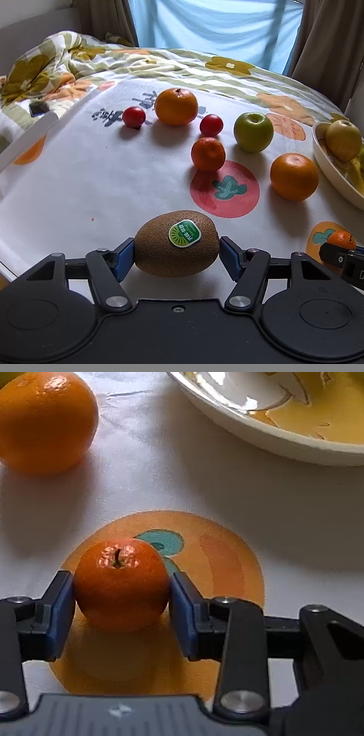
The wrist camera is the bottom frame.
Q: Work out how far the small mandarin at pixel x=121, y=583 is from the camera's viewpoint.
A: 0.127 metres
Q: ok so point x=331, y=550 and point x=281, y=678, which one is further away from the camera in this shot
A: point x=331, y=550
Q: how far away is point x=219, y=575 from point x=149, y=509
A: 0.047 metres
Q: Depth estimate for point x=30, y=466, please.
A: 0.183 metres
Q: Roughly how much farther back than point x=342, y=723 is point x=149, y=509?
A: 0.139 metres
